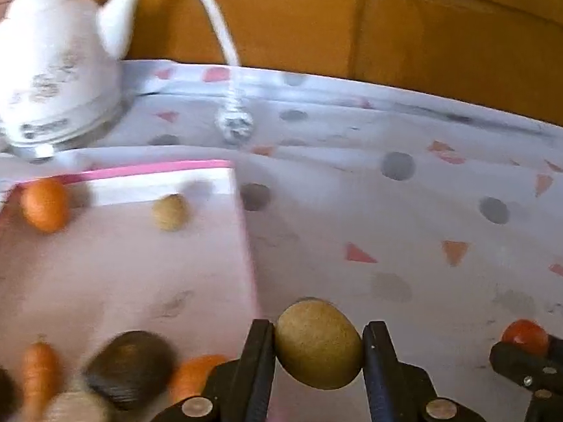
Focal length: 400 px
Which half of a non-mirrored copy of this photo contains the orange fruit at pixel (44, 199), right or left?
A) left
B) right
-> A)
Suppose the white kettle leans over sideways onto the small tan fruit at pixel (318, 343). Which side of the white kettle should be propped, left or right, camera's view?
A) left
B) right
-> B)
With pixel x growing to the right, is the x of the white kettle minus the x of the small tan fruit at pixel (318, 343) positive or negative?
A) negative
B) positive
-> A)
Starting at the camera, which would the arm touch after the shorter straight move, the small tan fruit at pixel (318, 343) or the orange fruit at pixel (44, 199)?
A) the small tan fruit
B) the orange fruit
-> A)
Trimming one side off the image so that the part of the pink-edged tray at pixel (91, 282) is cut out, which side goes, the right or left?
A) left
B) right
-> A)
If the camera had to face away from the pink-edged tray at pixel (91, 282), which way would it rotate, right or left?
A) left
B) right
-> B)
